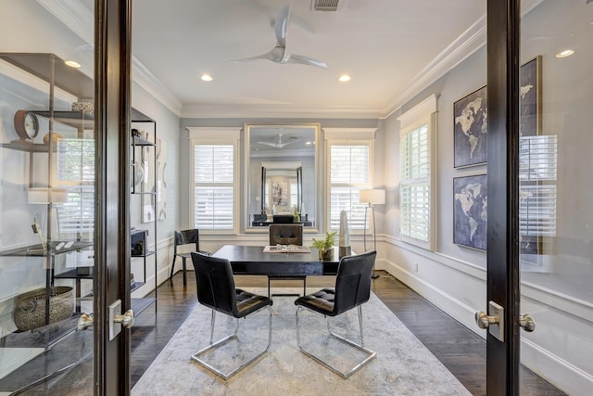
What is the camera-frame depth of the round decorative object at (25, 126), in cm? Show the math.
Edges: (25, 110), (25, 140)
True size across the view ~ 16.1 cm
Size in the image = 140 - 110 = 30 px
Focal length ~ 280 px
Depth = focal length * true size / size in the image = 280 * 16.1 / 30 = 150.3 cm
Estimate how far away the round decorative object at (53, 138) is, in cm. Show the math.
Edges: (43, 138), (62, 137)
True size across the view ~ 9.7 cm
Size in the image = sqrt((62 - 43)**2 + (138 - 137)**2) = 19 px
Depth = focal length * true size / size in the image = 280 * 9.7 / 19 = 142.9 cm
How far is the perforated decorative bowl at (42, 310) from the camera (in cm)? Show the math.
Edges: (12, 316), (74, 297)
True size across the view ~ 33.7 cm
Size in the image = sqrt((74 - 12)**2 + (316 - 297)**2) = 65 px
Depth = focal length * true size / size in the image = 280 * 33.7 / 65 = 145.2 cm
